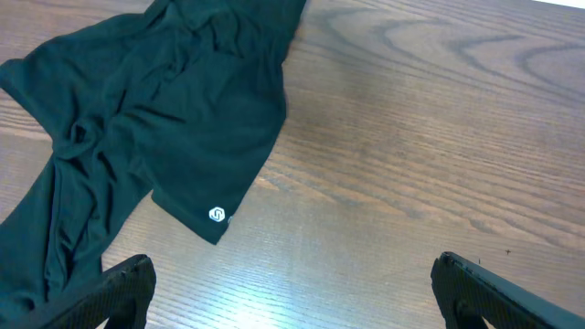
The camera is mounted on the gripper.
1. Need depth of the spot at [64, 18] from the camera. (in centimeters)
42.6cm
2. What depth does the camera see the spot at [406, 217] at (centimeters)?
36.8cm
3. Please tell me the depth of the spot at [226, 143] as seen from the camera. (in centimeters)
37.9cm
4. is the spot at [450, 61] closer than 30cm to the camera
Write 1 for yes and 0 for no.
0
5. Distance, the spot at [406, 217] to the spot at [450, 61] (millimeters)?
228mm
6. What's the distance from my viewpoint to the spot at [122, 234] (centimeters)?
36.2cm
